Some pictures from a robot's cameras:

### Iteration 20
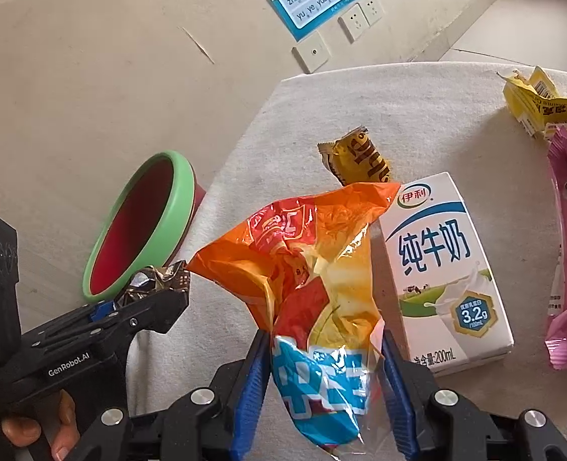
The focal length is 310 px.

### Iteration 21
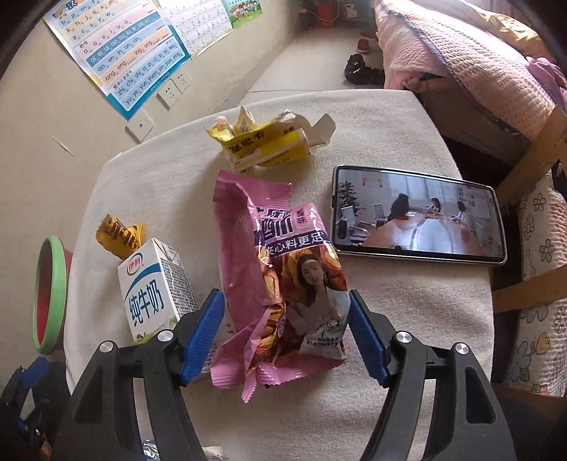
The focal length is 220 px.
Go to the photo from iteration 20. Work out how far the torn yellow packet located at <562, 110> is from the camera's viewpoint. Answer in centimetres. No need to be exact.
14 centimeters

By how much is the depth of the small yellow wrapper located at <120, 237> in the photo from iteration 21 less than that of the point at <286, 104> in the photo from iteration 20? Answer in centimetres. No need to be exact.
21 centimeters

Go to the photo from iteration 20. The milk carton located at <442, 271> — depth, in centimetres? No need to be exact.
14 centimeters

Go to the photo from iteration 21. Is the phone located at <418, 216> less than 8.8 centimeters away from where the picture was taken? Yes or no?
no

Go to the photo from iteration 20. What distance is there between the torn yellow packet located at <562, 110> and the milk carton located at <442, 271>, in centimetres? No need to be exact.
15 centimeters

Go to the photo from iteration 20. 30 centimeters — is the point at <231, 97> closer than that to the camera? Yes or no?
no

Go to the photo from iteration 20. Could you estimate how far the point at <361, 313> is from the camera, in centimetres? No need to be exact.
10 centimeters

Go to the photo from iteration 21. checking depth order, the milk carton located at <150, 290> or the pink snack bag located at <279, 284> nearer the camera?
the pink snack bag

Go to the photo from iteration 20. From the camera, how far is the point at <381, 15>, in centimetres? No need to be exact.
73 centimeters

